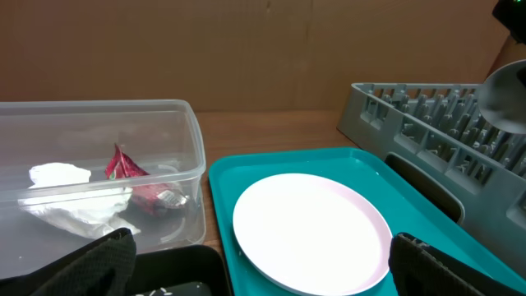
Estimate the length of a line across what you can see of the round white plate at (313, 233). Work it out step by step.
Physical size ≈ 18.0 cm
Edges: (235, 234), (390, 234)
Size in the image = 390 − 235 = 155 px
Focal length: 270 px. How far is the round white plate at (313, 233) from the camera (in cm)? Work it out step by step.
Distance = focal length × physical size / size in the image = 270 × 18.0 / 155 = 31.4 cm
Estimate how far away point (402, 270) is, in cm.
8.8
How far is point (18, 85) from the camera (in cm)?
48.3
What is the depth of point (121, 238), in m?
0.087
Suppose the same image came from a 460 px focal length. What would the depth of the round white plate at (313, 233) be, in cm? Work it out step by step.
Distance = focal length × physical size / size in the image = 460 × 18.0 / 155 = 53.4 cm
